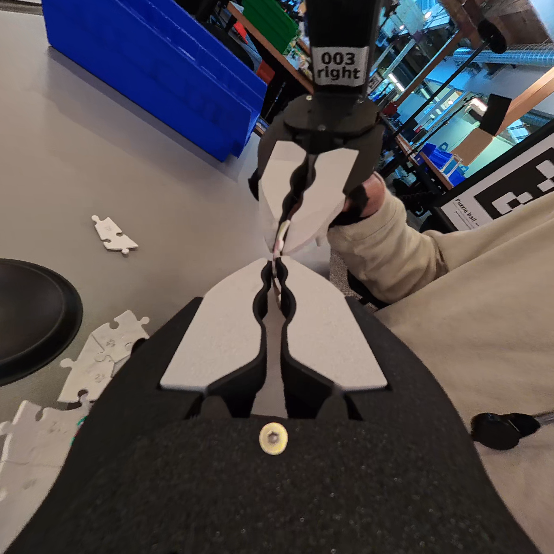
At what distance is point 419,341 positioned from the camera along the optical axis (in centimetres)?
31.0

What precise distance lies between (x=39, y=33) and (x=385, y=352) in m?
0.565

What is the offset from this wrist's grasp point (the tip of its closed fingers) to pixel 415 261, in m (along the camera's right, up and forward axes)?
(0.208, 0.013, 0.203)

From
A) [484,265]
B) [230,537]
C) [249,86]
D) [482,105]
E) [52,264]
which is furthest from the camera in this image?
[482,105]

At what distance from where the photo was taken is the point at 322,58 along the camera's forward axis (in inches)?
6.56

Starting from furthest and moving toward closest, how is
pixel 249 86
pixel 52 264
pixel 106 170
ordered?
pixel 249 86 → pixel 106 170 → pixel 52 264

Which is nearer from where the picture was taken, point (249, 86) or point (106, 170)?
point (106, 170)

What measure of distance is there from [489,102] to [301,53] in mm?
1493

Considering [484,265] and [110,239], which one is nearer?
[110,239]

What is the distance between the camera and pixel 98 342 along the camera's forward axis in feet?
0.527

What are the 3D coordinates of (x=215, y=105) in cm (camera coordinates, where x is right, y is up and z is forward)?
(-9.1, 25.5, 34.6)

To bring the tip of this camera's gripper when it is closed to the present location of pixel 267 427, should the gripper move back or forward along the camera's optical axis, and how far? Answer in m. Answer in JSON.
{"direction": "back", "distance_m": 0.092}

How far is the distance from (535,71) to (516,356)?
20.166 feet

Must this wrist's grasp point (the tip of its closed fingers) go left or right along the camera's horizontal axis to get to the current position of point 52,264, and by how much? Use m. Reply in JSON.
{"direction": "left", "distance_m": 0.179}

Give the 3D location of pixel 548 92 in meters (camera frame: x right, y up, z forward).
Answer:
(3.165, 2.151, 2.705)

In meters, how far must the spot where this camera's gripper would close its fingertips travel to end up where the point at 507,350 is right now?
0.271

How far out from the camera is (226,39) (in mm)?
1720

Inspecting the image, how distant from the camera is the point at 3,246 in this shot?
17.5 cm

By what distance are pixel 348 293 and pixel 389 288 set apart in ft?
0.637

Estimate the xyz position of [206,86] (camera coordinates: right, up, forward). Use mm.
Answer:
(-100, 269, 329)

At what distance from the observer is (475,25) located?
13.584ft

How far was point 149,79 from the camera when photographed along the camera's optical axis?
0.332 m

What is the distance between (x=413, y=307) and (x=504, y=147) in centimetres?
507.3

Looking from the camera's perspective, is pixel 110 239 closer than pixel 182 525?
No

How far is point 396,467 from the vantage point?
4.5 centimetres

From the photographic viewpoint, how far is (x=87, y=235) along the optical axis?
21.5 cm

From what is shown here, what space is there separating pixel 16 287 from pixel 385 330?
8.92 inches
